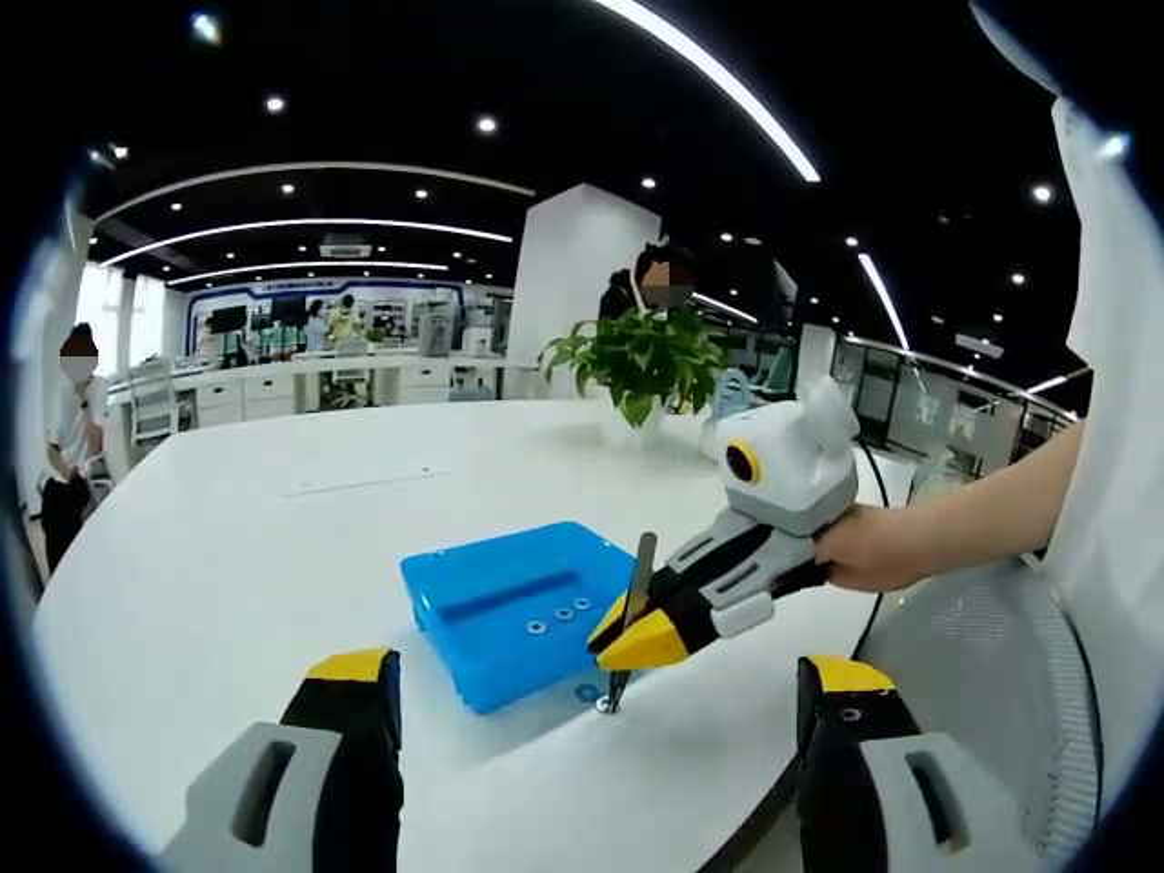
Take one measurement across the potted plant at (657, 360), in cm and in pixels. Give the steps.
True span ≈ 32.3 cm
Endpoints: (578, 381), (721, 345)
Span in the image = √((721 − 578)² + (381 − 345)²) = 147 px
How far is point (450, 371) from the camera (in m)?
2.551
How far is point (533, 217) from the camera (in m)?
2.997
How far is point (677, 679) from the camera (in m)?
0.248
